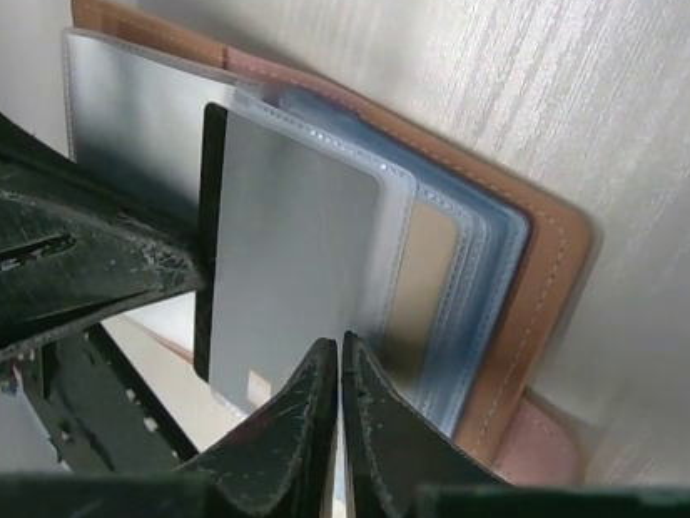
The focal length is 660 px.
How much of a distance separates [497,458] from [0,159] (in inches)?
5.84

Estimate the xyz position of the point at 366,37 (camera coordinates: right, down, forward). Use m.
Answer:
(0.005, -0.048, 0.143)

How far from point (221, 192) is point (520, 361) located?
85 millimetres

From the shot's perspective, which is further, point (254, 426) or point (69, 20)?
point (69, 20)

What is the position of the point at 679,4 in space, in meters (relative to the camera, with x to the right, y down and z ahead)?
(0.050, -0.038, 0.096)

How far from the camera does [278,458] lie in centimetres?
8.1

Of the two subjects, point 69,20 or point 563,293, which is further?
point 69,20

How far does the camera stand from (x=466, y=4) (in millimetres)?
122

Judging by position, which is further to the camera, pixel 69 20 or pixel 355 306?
pixel 69 20

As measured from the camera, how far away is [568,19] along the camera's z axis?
0.356 feet

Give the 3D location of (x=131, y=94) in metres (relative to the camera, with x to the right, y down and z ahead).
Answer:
(-0.057, -0.044, 0.176)

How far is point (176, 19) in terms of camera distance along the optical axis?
0.20m

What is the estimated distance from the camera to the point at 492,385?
0.448 ft

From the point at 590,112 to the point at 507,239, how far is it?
0.03m

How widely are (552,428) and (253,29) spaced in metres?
0.12

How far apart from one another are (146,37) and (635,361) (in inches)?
5.95

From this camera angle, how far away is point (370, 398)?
4.10 inches

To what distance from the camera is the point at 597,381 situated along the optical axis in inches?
4.77

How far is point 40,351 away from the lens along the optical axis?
35.8cm

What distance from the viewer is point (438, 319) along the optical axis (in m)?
0.14

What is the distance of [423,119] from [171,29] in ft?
0.27

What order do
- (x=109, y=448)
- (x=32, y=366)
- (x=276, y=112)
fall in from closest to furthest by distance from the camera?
(x=276, y=112) → (x=109, y=448) → (x=32, y=366)

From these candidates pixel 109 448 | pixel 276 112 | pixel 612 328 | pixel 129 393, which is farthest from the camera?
pixel 109 448
